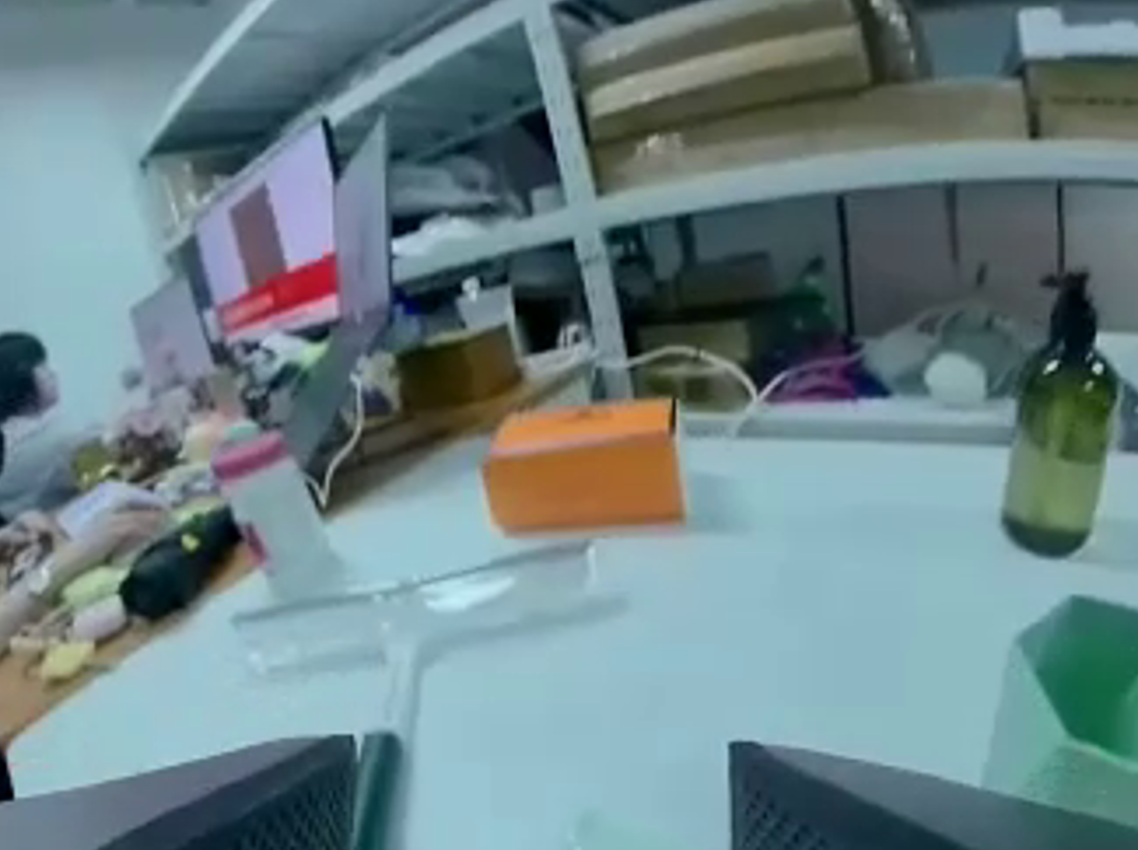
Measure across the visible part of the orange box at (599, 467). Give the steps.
True span ≈ 15.9 cm
Opposite edges: (483, 478), (679, 460)
Span in pixels = √((679 - 483)² + (478 - 460)²) = 197 px
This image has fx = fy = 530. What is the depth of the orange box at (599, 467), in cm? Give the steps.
Distance = focal length · true span / span in pixels = 530 · 15.9 / 197 = 42.8 cm
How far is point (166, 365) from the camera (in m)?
1.333
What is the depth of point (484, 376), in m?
0.914
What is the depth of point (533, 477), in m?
0.429
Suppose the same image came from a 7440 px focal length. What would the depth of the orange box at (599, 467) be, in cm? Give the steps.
Distance = focal length · true span / span in pixels = 7440 · 15.9 / 197 = 600.5 cm
